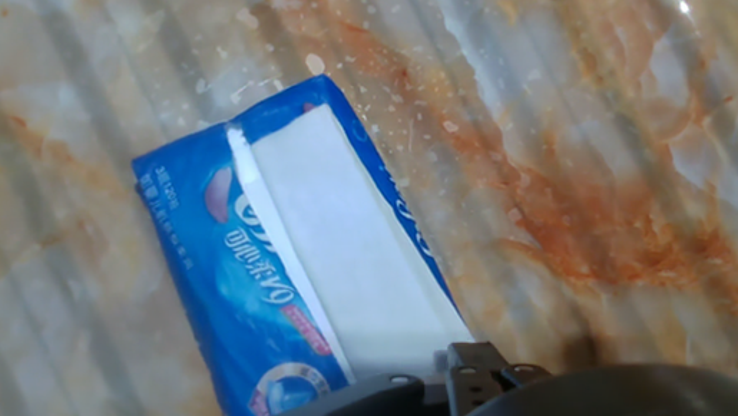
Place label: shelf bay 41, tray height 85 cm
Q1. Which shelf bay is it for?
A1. Shelf bay 41

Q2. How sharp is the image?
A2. The image is rather soft and slightly blurry.

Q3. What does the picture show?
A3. A blue tissue pack with white tissue exposed lies on a marbled orange, brown and grey surface, with dark gripper parts at the bottom edge.

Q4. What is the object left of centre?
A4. It looks like a blue pack of tissues with a white tissue showing.

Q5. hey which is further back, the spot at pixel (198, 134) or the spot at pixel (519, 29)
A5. spot at pixel (519, 29)

